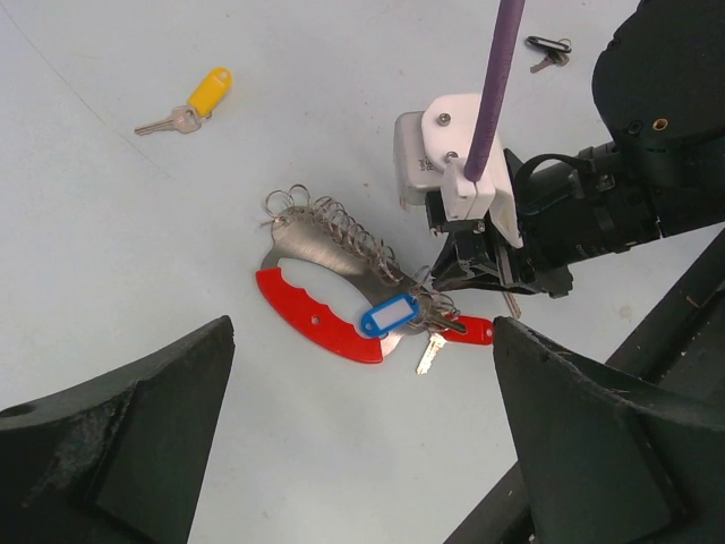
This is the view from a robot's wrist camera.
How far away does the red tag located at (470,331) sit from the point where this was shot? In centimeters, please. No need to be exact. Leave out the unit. 36
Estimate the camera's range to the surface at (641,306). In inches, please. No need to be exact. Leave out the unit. 16
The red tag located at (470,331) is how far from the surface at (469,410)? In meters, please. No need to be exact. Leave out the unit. 0.06
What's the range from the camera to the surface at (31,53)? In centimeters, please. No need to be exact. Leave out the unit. 37
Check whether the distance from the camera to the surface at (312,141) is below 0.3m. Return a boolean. false
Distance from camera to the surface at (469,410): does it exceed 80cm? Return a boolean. false
